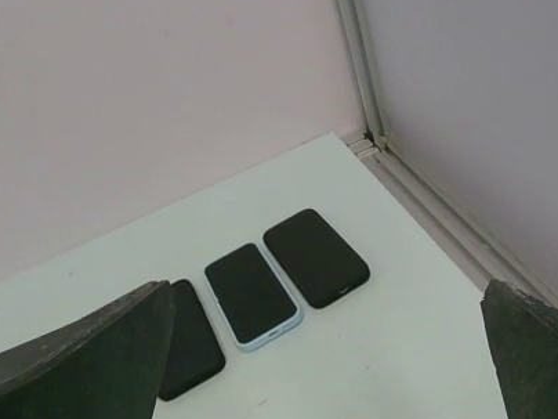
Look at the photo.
The actual distance between the surface at (196, 98) and the surface at (464, 375) is close to 49 cm.
Of the surface at (130, 248) and the surface at (543, 362), the camera is closer to the surface at (543, 362).
The depth at the surface at (196, 98) is 74 cm.
The camera's distance to the surface at (82, 190) comes out to 76 cm.
